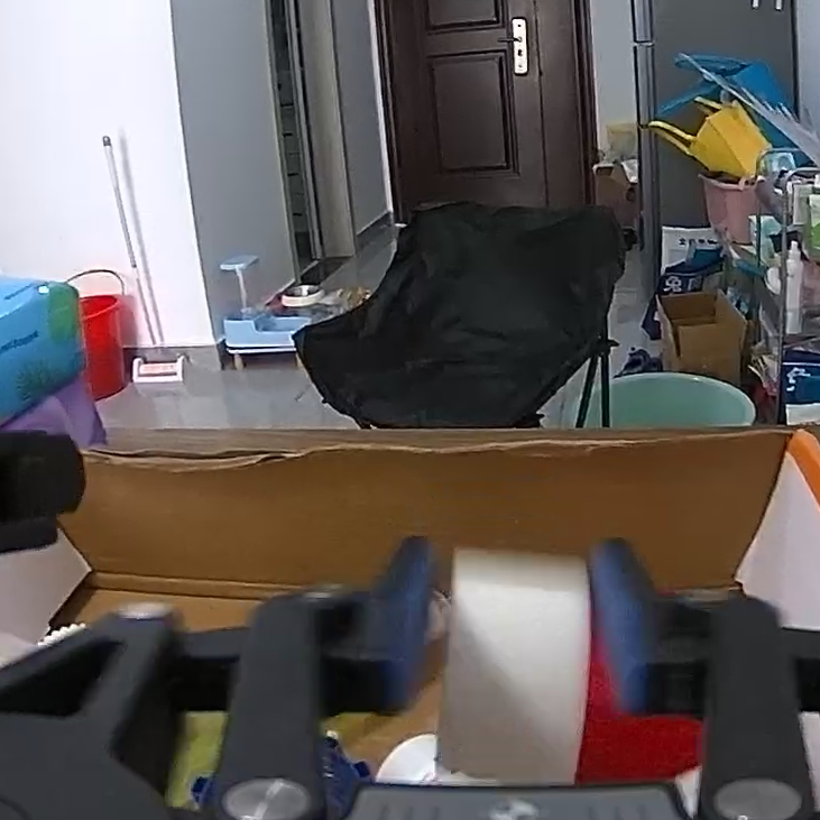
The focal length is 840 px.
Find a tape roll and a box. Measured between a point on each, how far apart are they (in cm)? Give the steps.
Tape roll: at (516, 646), depth ≈ 12.2 cm
Box: at (703, 332), depth ≈ 208.8 cm
Offset in the image plane ≈ 48.5 cm
Depth offset = 208.8 - 12.2 = 196.6 cm
Straight-line distance = sqrt(offset in the image plane^2 + depth offset^2) = sqrt(48.5^2 + 196.6^2) = 202.5 cm
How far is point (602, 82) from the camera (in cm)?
436.5
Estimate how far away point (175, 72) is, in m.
2.42
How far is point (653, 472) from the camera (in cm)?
29.8
